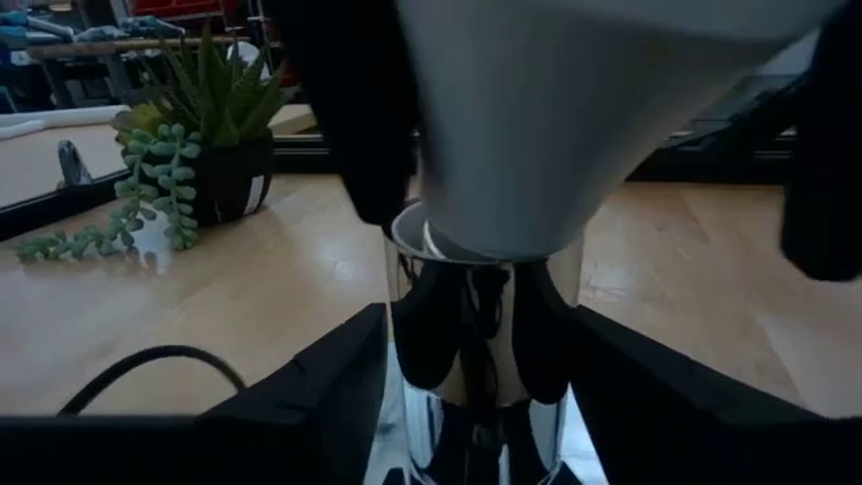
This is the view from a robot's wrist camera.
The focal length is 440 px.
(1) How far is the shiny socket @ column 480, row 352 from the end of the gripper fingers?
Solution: 1.2 in
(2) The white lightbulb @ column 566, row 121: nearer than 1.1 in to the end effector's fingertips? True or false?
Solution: false
